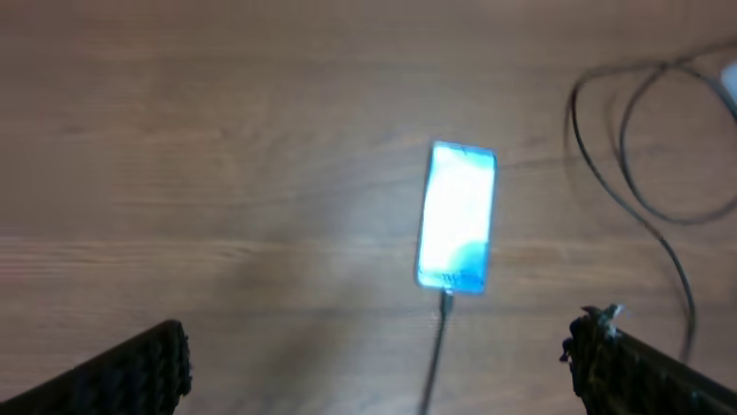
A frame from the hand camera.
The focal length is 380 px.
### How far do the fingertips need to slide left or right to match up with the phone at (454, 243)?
Right: 9.3 cm

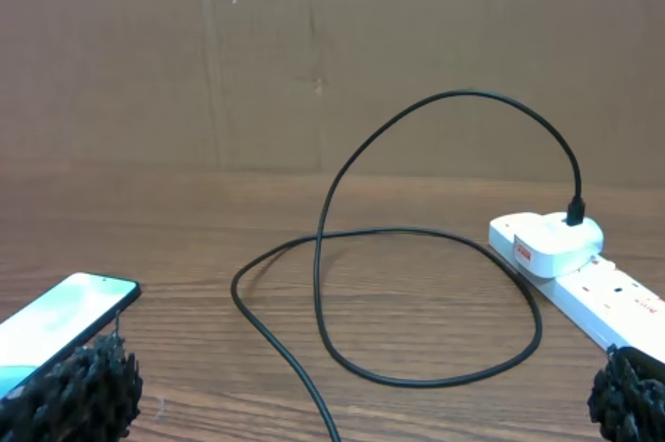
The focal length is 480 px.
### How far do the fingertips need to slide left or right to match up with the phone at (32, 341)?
Left: 26.1 cm

